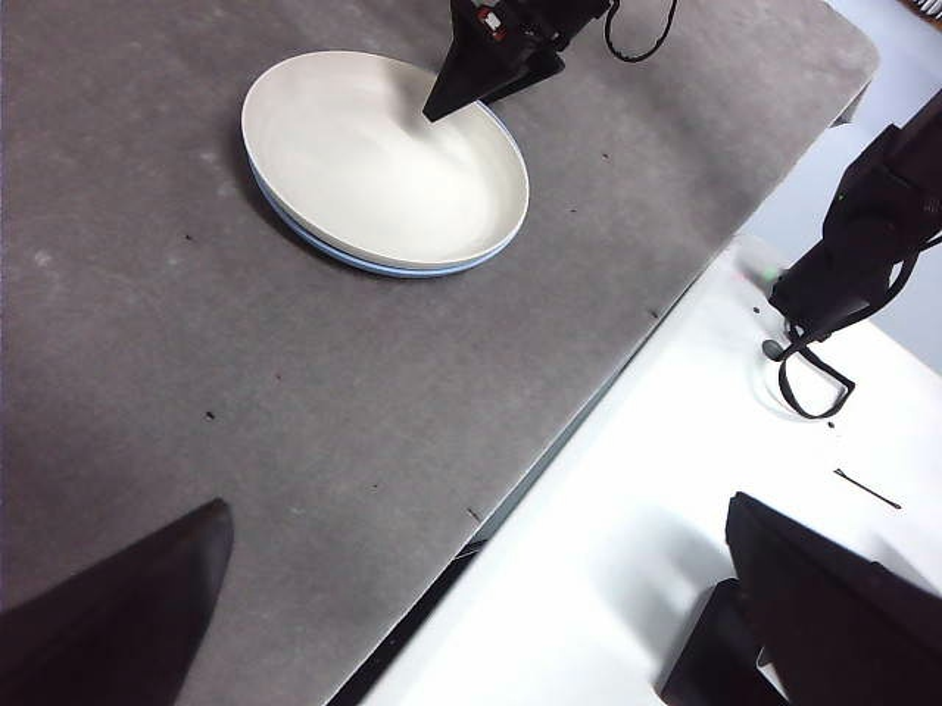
- measured depth of the white plate at pixel (401, 190): 0.48 meters.
- EE vertical move in image to aim at the white plate at pixel (401, 190): Up.
- side shift to align with the white plate at pixel (401, 190): 0.06 meters left.
